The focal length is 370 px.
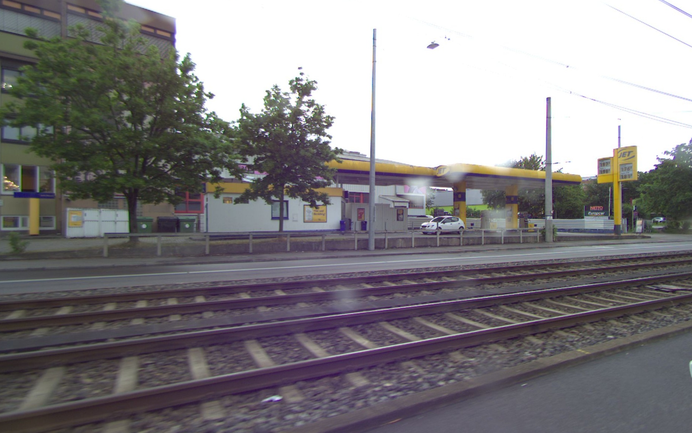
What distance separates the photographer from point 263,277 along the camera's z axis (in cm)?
908

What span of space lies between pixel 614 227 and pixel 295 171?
3963cm

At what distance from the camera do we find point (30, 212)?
24478 millimetres

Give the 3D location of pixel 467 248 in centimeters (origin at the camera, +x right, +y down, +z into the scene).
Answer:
(700, 179, 2103)

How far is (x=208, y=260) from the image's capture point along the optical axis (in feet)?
47.9

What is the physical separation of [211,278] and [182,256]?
7497 mm

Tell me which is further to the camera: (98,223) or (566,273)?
(98,223)

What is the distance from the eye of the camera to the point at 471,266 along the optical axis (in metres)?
11.1

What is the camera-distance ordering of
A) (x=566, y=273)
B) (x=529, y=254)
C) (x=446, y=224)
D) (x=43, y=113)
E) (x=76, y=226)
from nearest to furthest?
(x=566, y=273), (x=43, y=113), (x=529, y=254), (x=76, y=226), (x=446, y=224)

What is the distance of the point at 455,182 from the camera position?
1294 inches

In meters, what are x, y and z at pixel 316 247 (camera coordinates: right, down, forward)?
(-1.56, 1.61, 19.77)

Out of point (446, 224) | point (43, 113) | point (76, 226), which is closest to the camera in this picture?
point (43, 113)

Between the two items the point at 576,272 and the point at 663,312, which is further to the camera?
the point at 576,272

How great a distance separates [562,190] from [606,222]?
18.9 m

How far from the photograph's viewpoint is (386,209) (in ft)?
113

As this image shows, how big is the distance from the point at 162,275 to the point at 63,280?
7.13 ft

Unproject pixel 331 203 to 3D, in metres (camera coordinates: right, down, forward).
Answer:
(-1.04, -0.89, 27.37)

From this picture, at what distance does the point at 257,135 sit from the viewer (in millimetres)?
19099

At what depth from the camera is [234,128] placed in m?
18.4

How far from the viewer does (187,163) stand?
20046mm

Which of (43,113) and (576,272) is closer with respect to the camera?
(576,272)

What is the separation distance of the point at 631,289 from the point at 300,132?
14.9m

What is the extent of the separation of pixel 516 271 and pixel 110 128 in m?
16.9
